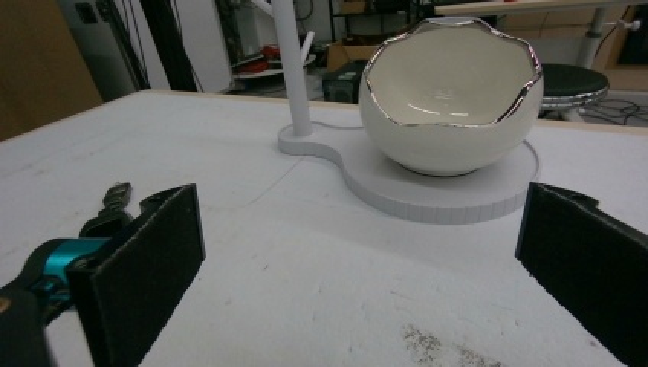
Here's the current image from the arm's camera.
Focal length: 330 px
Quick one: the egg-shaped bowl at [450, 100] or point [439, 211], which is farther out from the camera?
the egg-shaped bowl at [450, 100]
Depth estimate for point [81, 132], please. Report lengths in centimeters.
50.0 cm
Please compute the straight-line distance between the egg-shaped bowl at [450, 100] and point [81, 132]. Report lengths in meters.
0.521 m
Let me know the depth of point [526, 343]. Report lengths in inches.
6.4 in
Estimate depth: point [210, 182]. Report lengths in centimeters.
32.8 cm
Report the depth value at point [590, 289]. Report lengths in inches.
2.7 in
